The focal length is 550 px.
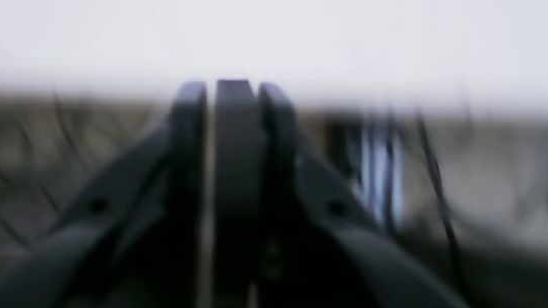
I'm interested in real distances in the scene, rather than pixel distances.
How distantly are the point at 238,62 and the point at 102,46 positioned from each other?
4.5cm

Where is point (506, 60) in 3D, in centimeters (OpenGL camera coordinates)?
(7.2, 2.9, -18.1)

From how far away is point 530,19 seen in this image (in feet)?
0.598

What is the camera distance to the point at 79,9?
17.7cm

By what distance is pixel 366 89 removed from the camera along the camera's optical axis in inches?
7.05

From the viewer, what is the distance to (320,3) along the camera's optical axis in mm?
179

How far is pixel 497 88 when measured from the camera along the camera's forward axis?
180mm

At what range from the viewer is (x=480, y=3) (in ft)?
0.596

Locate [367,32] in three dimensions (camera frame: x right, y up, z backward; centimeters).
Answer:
(2.9, 3.9, -18.0)

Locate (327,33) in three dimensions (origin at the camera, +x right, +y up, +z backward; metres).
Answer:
(0.017, 0.039, -0.179)

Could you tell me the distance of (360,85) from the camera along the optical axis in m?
0.179

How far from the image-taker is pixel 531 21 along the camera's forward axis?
0.598 feet

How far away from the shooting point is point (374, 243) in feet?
0.265
